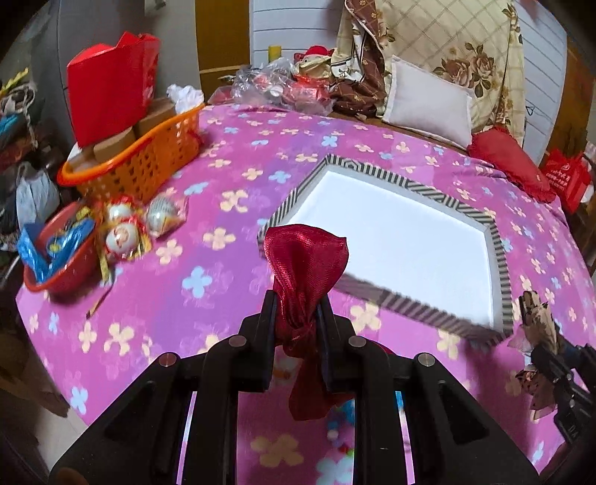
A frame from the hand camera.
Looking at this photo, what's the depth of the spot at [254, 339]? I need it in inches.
I'd say 3.2 in.
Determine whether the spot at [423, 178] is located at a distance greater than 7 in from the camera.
Yes.
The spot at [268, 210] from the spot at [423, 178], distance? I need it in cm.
Roughly 31.9 cm.
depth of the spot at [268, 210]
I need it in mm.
The depth is 333 mm.
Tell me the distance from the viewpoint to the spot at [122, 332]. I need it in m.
Estimated at 0.196 m.
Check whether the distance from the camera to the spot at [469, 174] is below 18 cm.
No.
